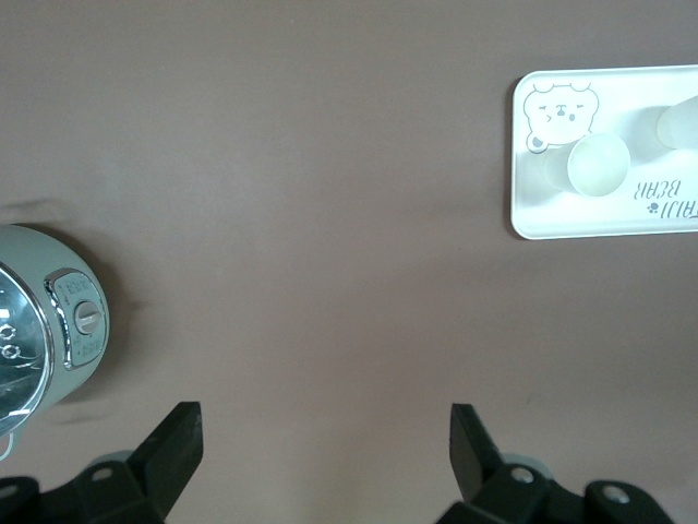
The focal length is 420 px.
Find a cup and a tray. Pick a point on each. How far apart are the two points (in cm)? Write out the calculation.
Cup: pixel (590, 166), depth ≈ 51.0 cm
Tray: pixel (622, 103), depth ≈ 56.6 cm
Offset across the image ≈ 12.4 cm
Depth offset = 56.6 - 51.0 = 5.6 cm
Distance = sqrt(offset across the image^2 + depth offset^2) = sqrt(12.4^2 + 5.6^2) = 13.6 cm
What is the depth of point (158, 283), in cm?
59.2
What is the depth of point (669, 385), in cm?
64.2
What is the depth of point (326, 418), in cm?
63.4
